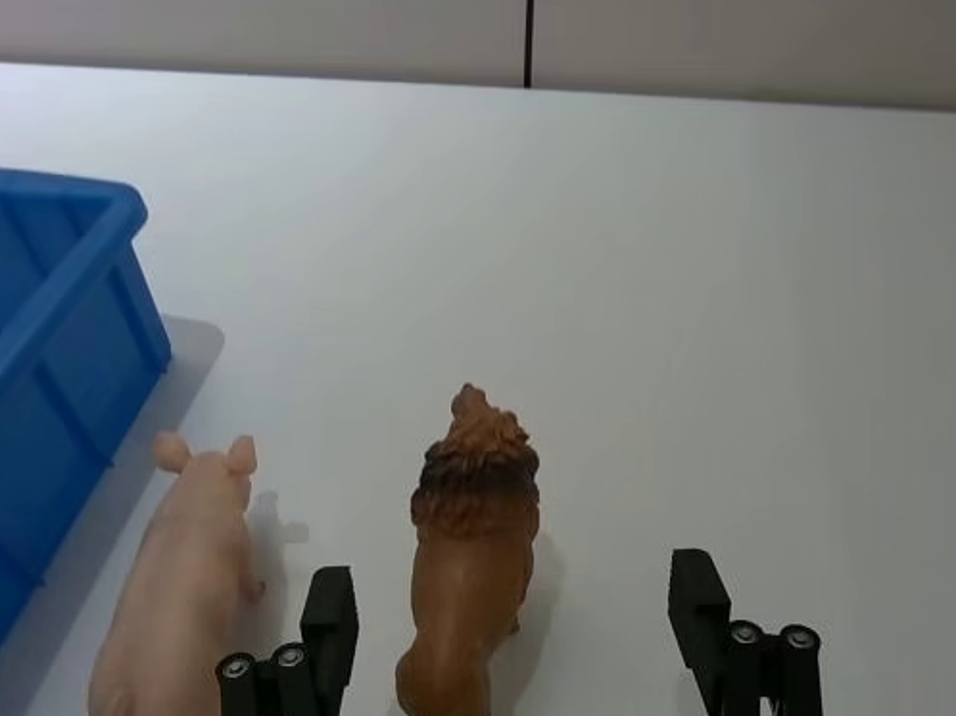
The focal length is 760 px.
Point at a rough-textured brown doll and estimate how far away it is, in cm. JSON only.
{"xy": [475, 500], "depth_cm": 18.3}
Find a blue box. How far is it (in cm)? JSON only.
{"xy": [22, 331], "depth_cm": 21.5}
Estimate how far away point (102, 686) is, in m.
0.170
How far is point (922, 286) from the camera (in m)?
0.341
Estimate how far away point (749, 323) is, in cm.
32.5
